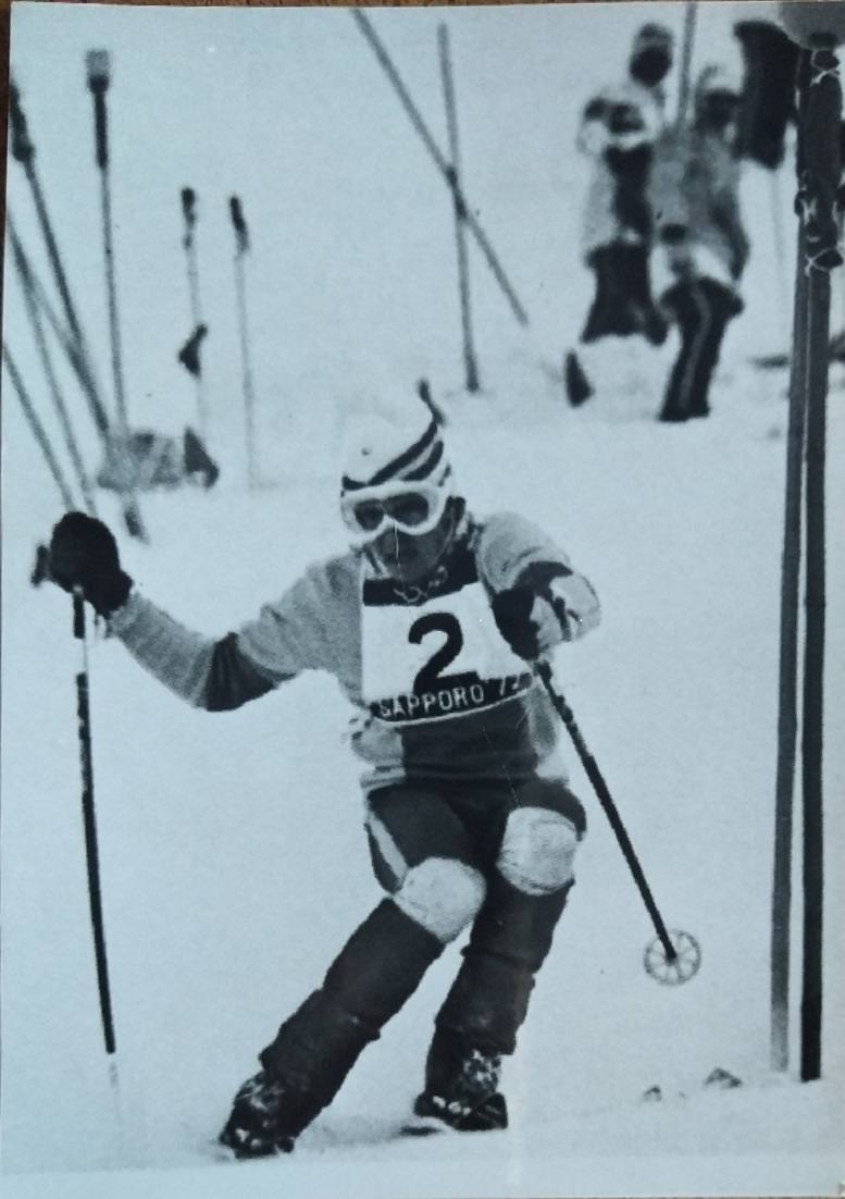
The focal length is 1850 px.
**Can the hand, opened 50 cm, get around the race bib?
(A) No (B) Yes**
B

